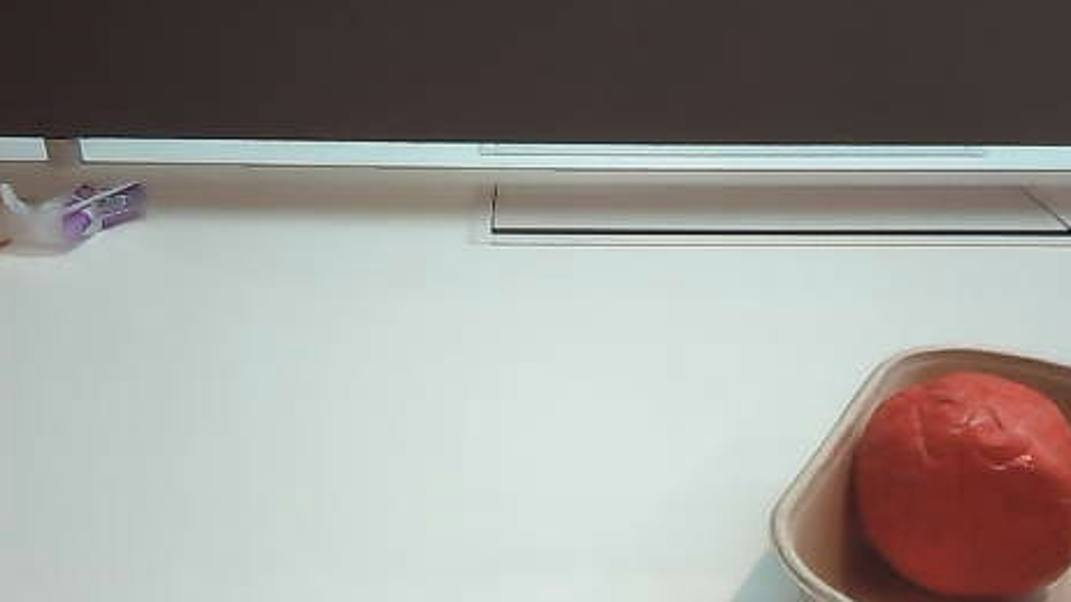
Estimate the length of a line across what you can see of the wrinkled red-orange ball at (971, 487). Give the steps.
True size: about 7.3 cm
Endpoints: (971, 373), (971, 598)
Size in pixels = 598 - 373 = 225 px
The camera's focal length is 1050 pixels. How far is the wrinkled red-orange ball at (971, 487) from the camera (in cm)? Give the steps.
Depth = focal length * true size / size in pixels = 1050 * 7.3 / 225 = 34.1 cm
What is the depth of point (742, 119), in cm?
77.1
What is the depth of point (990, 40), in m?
0.742
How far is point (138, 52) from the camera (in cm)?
74.3
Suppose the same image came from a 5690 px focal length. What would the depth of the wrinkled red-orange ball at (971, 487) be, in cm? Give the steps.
Depth = focal length * true size / size in pixels = 5690 * 7.3 / 225 = 184.6 cm
